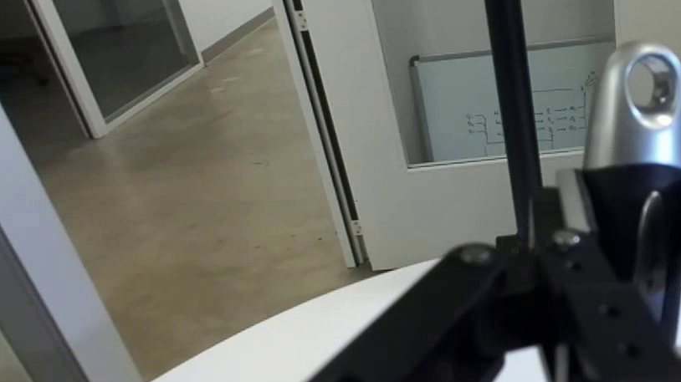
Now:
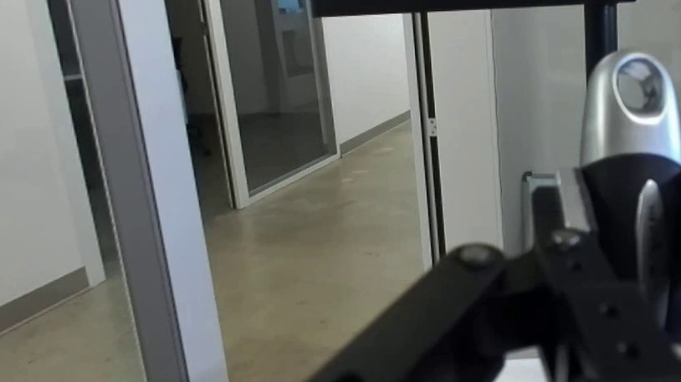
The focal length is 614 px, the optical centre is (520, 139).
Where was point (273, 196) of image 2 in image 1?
[135, 119]
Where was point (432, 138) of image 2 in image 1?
[304, 32]
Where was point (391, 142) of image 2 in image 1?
[259, 43]
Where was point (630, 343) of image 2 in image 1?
on the gripper
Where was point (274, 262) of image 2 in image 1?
[153, 190]
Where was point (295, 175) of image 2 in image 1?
[156, 93]
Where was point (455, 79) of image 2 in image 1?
out of view
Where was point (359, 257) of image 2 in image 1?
[247, 169]
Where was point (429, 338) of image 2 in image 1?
on the gripper
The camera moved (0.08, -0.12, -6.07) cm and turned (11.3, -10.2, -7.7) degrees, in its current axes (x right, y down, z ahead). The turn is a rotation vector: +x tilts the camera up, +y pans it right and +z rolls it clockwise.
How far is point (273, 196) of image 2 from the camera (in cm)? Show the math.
Match in image 1: (135, 119)
Lens distortion: small
With the camera's turn undone = (135, 119) rotated by (-11.3, 10.2, 7.7) degrees = (269, 197)
Parallax in x = 269 - 273 = -4 px, too small to triangulate
Depth ≈ 392.6 cm
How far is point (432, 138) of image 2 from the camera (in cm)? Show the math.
Match in image 1: (304, 32)
Lens distortion: small
With the camera's turn undone = (304, 32) rotated by (-11.3, 10.2, 7.7) degrees = (431, 137)
Parallax in x = 431 - 432 = -1 px, too small to triangulate
Depth ≈ 181.7 cm
